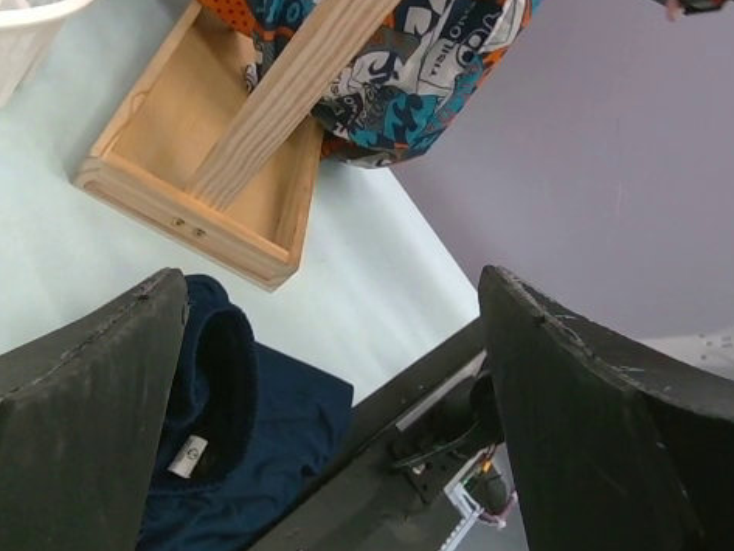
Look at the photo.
From the hand's current position, the rack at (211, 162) is to the left.
The forward distance from the fingertips along the gripper's pointing direction to the rack is 13 in.
